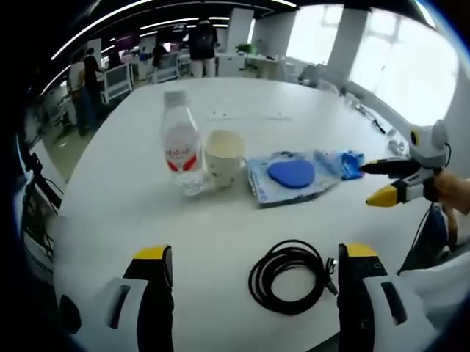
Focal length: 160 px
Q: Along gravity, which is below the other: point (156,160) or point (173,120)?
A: point (156,160)
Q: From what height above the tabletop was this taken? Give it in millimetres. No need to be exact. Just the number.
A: 227
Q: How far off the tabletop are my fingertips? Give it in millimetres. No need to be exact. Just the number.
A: 100
